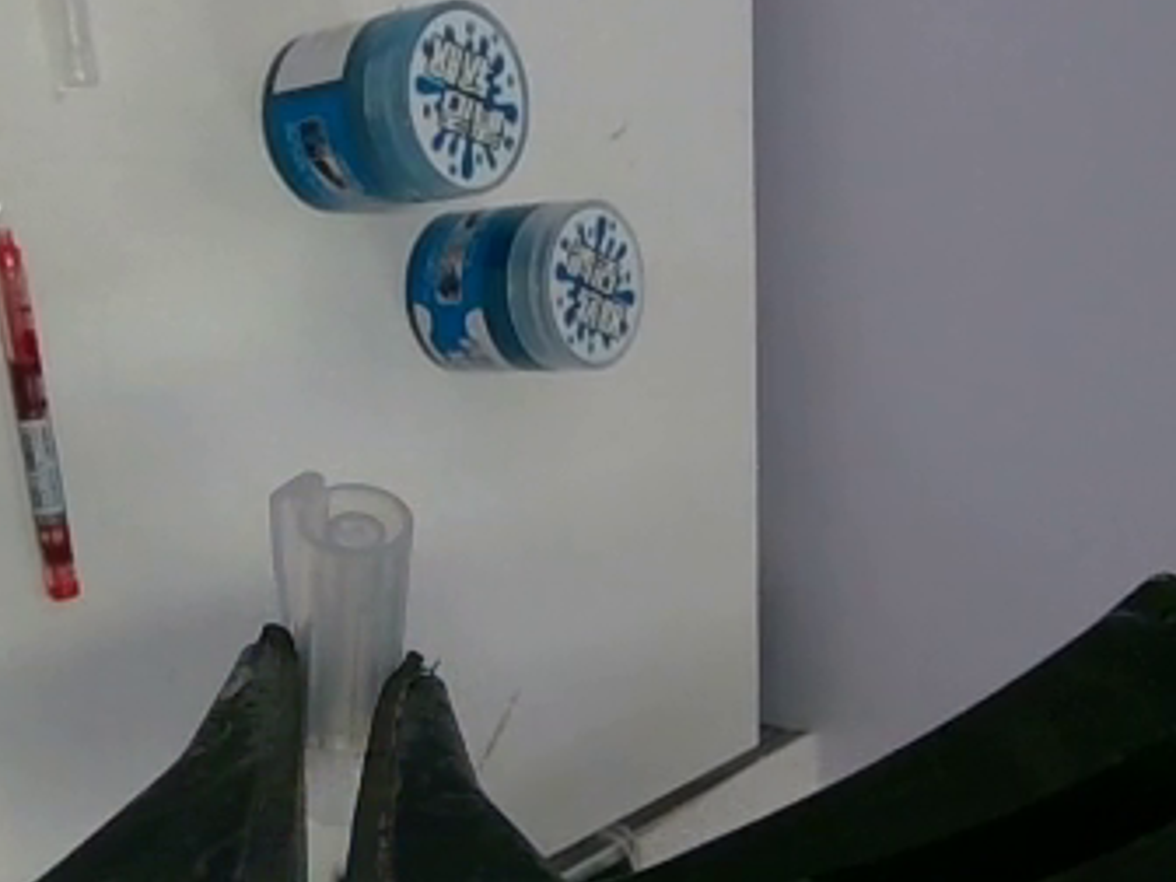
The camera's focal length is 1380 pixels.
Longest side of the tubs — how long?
about 9.2 cm
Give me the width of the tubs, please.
about 6.1 cm
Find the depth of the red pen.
about 42.3 cm
